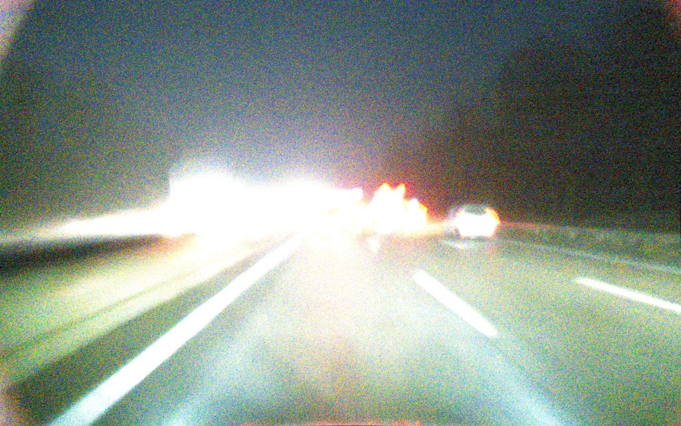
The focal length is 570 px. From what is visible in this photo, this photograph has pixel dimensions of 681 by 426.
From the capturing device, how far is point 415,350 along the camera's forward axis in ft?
21.1

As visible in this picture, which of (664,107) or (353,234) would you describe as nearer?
(353,234)

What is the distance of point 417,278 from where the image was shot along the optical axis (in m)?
13.6

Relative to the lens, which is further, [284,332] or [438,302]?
[438,302]

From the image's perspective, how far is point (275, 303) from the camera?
9578 millimetres

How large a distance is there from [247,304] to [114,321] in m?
2.63

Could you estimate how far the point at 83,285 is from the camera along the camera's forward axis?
261 inches

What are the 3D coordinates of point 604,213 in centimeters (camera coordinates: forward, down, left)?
(4838, 32, -2188)

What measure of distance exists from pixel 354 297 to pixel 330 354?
414 centimetres

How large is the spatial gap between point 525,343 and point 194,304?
206 inches

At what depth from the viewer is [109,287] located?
739 cm

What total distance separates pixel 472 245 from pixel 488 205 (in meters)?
2.20

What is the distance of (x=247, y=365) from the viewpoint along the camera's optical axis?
5823 mm

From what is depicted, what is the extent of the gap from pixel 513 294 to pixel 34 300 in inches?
319

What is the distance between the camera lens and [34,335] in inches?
218

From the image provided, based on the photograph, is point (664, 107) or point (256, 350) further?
point (664, 107)

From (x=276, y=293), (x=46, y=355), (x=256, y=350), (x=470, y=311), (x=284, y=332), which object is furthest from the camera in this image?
(x=276, y=293)

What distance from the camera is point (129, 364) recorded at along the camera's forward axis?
570 cm

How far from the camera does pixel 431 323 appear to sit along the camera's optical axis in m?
8.05

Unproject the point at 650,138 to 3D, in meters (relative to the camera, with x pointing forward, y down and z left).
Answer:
(47.14, -5.56, -25.05)

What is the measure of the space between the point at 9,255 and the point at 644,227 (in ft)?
111

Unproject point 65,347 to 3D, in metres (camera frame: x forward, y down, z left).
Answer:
(5.91, 1.35, 2.90)

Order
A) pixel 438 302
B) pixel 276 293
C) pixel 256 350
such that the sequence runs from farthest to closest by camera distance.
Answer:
pixel 276 293 > pixel 438 302 > pixel 256 350
